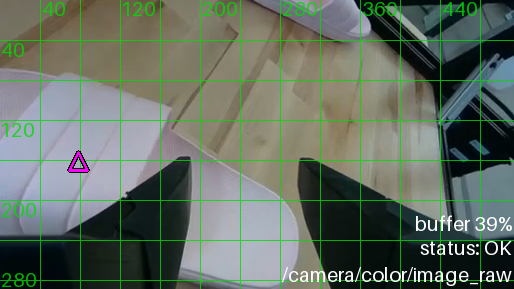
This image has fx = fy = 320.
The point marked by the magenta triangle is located 9.4 cm from the end effector's fingertips.
